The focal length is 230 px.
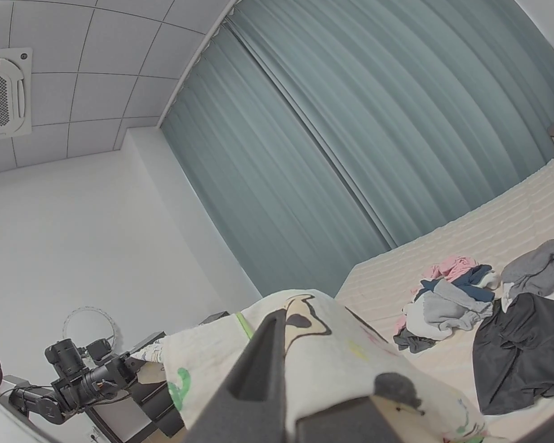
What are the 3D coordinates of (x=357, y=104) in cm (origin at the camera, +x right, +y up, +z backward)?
(57.1, 81.4, -145.7)

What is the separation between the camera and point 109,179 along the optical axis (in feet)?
7.890

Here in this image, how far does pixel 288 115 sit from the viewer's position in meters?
1.768

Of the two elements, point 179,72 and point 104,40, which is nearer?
point 104,40

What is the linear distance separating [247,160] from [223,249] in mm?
1076

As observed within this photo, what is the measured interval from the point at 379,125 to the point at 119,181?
2.841 meters

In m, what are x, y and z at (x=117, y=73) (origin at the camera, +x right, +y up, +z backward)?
(-1.510, 1.326, -1.643)

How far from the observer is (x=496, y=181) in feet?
3.718

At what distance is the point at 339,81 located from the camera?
1458 millimetres

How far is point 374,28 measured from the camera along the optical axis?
117.9 centimetres

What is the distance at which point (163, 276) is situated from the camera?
2398 mm

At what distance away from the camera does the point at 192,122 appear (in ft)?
7.837

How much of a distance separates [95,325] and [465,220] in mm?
2935

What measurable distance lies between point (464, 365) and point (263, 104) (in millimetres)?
2054

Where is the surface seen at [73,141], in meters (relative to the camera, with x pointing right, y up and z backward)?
(-2.273, 0.802, -1.970)

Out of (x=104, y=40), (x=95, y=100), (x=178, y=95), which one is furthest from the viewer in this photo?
(x=178, y=95)

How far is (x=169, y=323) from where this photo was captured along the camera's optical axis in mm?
2223

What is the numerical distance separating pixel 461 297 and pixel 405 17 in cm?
164.8

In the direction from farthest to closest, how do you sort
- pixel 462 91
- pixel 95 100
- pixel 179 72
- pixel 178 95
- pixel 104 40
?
pixel 178 95, pixel 179 72, pixel 95 100, pixel 104 40, pixel 462 91

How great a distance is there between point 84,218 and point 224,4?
8.480 ft

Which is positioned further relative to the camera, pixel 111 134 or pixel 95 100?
pixel 111 134

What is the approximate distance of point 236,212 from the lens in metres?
2.451

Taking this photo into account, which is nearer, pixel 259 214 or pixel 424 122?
pixel 424 122
